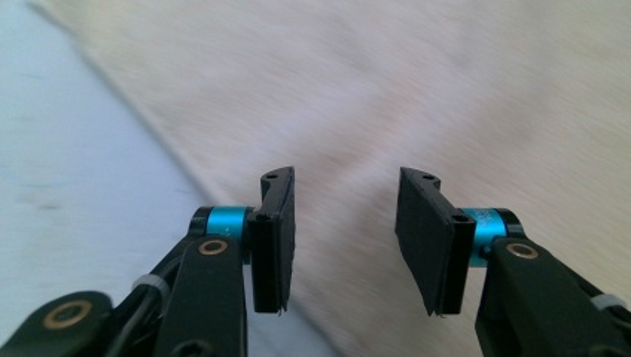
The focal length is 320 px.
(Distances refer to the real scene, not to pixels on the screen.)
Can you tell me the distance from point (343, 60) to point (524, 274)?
146 millimetres

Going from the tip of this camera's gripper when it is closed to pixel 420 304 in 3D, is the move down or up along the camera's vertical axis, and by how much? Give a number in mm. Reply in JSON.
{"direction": "down", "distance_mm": 35}

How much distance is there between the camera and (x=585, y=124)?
14.3 cm

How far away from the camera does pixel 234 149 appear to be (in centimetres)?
14.8

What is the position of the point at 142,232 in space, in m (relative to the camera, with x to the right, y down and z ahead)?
(-0.069, 0.022, 0.128)

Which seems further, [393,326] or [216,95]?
[216,95]

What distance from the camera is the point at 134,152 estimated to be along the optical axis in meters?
0.151

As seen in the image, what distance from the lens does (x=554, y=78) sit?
0.529ft

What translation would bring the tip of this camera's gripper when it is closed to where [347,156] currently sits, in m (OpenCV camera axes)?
(0.004, -0.016, 0.029)

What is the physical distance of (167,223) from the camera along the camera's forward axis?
0.425 feet

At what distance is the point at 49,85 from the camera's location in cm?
18.2

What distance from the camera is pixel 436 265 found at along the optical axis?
74 mm

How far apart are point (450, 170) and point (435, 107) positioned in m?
0.037

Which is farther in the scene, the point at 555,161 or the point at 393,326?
the point at 555,161

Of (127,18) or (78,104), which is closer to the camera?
(78,104)

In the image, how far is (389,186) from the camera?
13.1 cm

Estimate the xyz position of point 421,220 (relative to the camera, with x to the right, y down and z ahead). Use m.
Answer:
(0.028, 0.011, 0.083)

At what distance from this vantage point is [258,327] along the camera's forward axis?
10.6 cm

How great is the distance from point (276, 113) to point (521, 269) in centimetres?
12.4

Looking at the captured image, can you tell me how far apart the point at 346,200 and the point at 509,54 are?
0.128 m

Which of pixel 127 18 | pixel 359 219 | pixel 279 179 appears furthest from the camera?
pixel 127 18

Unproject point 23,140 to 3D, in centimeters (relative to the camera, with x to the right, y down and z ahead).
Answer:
(-14.5, -1.9, 16.0)

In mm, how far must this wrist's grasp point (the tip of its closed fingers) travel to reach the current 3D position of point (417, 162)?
43

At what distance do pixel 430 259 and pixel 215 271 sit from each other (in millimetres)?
49

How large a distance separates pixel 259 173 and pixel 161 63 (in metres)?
0.103

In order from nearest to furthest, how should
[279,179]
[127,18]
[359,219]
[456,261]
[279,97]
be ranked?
[456,261], [279,179], [359,219], [279,97], [127,18]

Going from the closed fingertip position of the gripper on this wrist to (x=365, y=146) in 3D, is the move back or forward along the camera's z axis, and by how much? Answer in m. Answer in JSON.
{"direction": "forward", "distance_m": 0.031}
